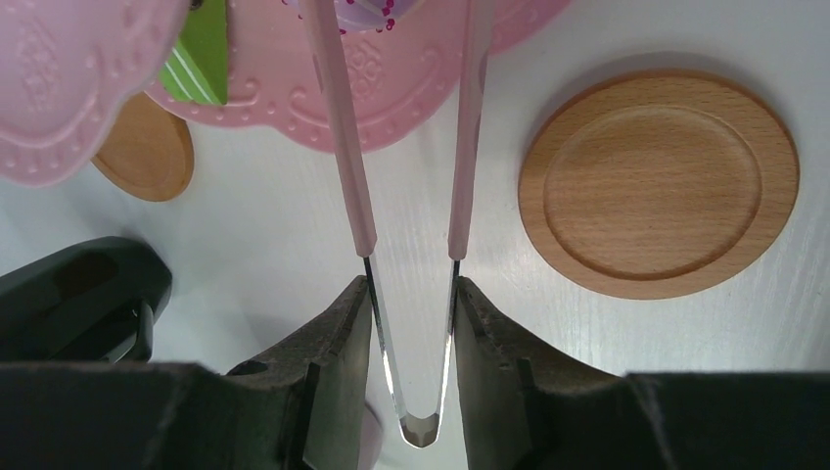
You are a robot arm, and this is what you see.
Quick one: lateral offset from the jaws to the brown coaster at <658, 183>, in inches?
3.4 in right, approximately.

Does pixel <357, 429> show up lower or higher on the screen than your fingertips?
In the image, pixel <357, 429> appears lower than the fingertips.

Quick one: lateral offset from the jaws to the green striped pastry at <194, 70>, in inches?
3.5 in left, approximately.

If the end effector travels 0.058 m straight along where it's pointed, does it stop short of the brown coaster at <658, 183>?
No

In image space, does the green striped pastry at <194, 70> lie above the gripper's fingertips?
Yes.

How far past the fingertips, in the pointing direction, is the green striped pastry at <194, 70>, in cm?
The green striped pastry at <194, 70>: 7.8 cm.

